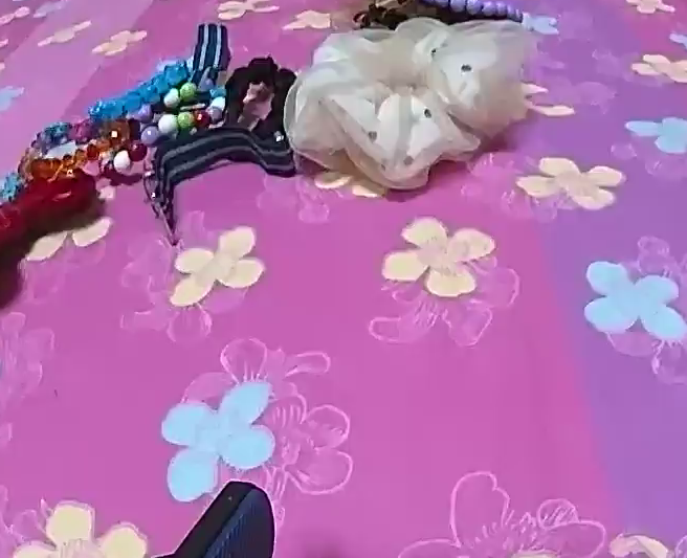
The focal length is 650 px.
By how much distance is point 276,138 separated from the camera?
0.897ft

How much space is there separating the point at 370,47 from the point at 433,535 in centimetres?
23.5

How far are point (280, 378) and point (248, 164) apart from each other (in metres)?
0.124

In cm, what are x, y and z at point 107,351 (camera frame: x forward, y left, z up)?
(22.0, 8.6, -2.4)

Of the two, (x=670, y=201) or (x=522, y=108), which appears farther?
(x=522, y=108)

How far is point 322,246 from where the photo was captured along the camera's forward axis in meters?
0.244

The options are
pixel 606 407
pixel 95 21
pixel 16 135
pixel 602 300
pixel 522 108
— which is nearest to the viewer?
pixel 606 407

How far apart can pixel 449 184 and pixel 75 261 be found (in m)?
0.161

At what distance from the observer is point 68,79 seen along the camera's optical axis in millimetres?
400

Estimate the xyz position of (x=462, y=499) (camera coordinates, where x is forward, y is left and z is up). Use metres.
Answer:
(0.164, -0.030, -0.059)

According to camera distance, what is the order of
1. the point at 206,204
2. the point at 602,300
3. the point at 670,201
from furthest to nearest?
1. the point at 206,204
2. the point at 670,201
3. the point at 602,300

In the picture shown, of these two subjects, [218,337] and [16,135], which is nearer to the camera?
[218,337]

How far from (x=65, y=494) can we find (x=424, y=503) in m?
0.111

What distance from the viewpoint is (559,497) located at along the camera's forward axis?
0.159 meters

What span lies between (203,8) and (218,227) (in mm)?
278

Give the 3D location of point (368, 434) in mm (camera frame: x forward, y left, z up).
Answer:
(183, -6, -45)

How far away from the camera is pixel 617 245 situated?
22.7 centimetres

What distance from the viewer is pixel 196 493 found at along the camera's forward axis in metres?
0.176

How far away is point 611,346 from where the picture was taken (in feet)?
0.635

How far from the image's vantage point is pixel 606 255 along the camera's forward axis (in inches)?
8.80

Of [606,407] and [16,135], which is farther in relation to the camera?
[16,135]

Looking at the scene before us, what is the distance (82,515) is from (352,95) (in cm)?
18.4

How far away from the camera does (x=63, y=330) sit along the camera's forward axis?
0.757 feet
